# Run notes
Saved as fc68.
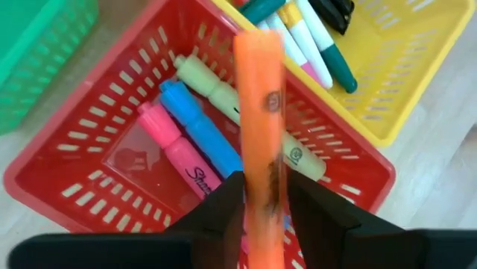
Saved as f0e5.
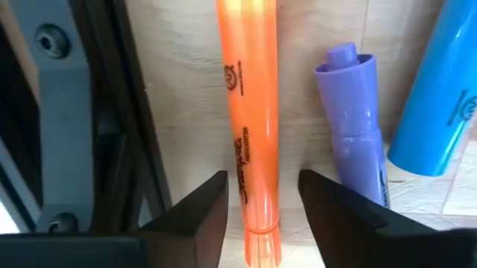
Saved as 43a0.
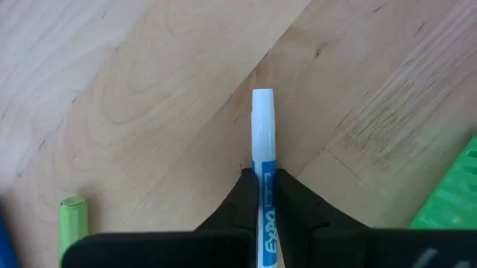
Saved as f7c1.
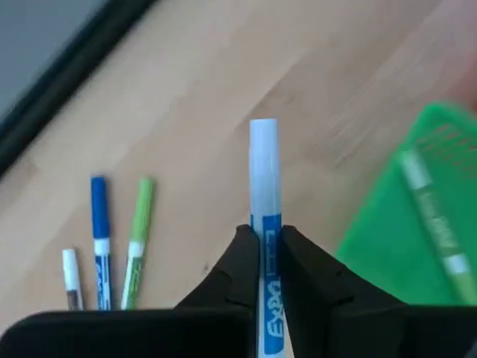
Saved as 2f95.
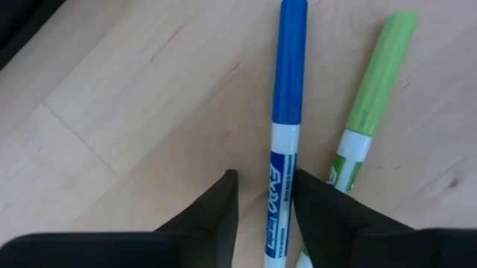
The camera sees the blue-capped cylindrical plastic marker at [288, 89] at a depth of 0.073 m.
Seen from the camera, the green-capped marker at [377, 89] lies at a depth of 0.073 m.
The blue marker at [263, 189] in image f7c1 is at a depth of 0.092 m.
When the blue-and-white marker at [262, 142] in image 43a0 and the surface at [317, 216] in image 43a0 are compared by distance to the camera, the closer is the surface at [317, 216] in image 43a0.
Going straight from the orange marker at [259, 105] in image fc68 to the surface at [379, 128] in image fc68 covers 0.087 m.
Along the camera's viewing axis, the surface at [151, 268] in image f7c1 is 0.222 m out.
